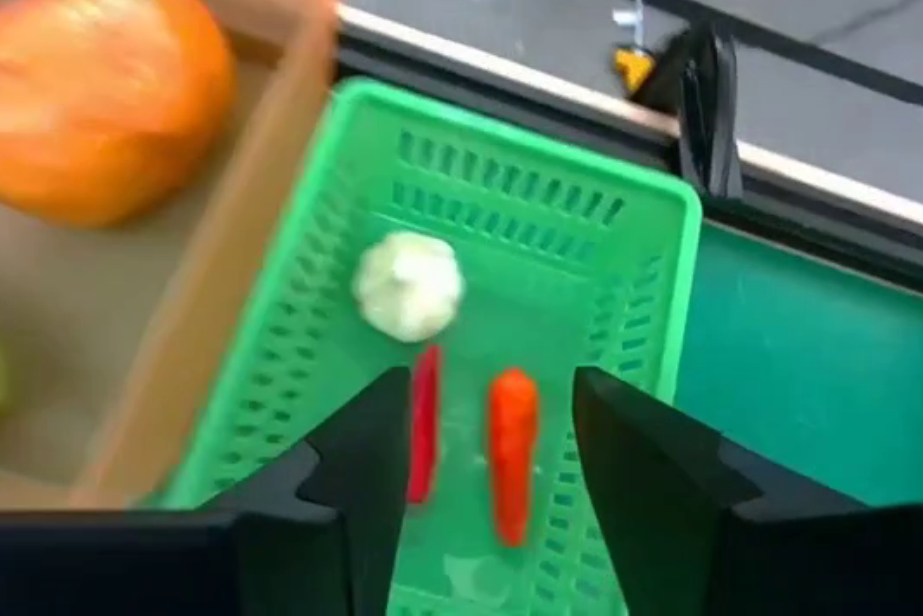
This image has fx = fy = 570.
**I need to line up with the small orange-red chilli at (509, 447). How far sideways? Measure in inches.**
Looks like 0.3 inches right.

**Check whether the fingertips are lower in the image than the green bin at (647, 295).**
Yes.

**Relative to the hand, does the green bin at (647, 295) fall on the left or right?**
The green bin at (647, 295)? right.

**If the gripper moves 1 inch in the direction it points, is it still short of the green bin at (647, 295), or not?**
yes

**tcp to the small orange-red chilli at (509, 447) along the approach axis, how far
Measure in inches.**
Estimated 2.4 inches.

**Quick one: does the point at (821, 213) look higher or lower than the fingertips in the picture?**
The point at (821, 213) is higher in the picture.

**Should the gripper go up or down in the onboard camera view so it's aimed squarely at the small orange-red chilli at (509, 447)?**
Down, toward the small orange-red chilli at (509, 447).

